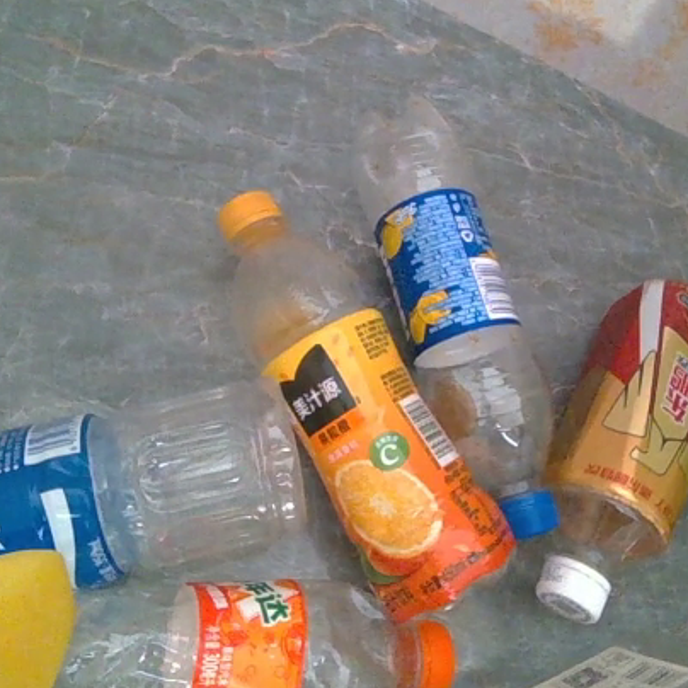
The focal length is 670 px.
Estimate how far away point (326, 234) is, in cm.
38.0
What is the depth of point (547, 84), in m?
0.494
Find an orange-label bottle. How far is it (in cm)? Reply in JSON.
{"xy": [251, 653], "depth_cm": 23.5}
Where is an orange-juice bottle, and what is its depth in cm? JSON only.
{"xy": [428, 533], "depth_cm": 26.7}
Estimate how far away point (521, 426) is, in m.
0.313
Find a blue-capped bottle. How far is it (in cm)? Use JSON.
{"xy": [482, 384], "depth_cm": 31.4}
